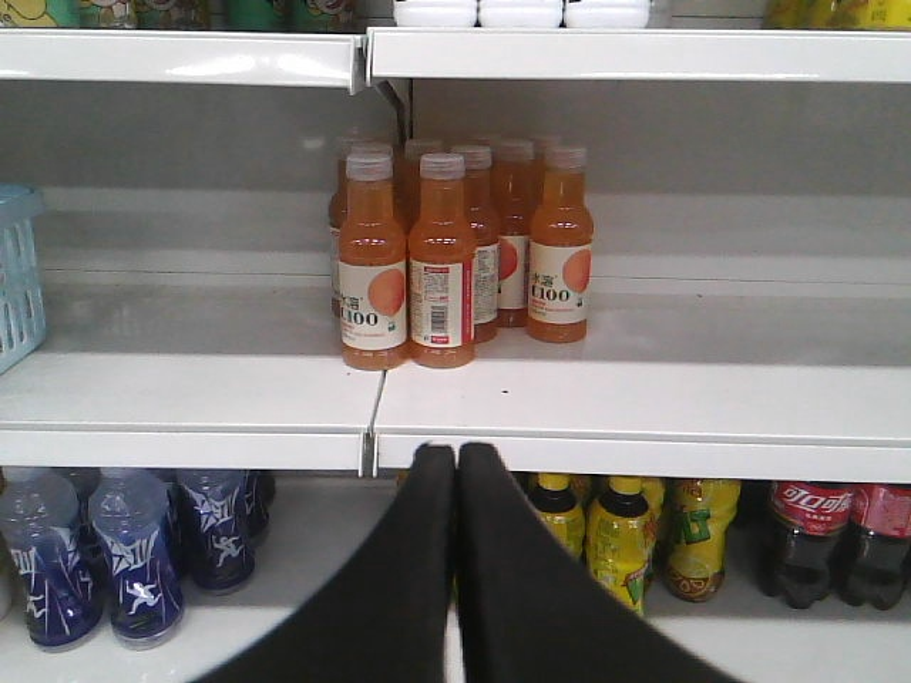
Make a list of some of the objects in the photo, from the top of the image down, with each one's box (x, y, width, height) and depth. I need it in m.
orange juice bottle: [531, 134, 30, 75]; 0.733 m
orange juice bottle: [401, 138, 42, 95]; 0.679 m
orange juice bottle: [491, 139, 43, 188]; 0.720 m
orange juice bottle: [451, 145, 49, 198]; 0.673 m
orange juice bottle: [527, 147, 67, 196]; 0.694 m
orange juice bottle: [339, 152, 70, 218]; 0.627 m
orange juice bottle: [409, 154, 66, 215]; 0.632 m
blue bottle: [0, 467, 102, 183]; 0.678 m
blue bottle: [90, 468, 94, 181]; 0.682 m
blue bottle: [178, 470, 77, 123]; 0.773 m
yellow bottle: [586, 477, 67, 138]; 0.676 m
cola bottle: [759, 481, 94, 128]; 0.746 m
cola bottle: [834, 484, 77, 126]; 0.757 m

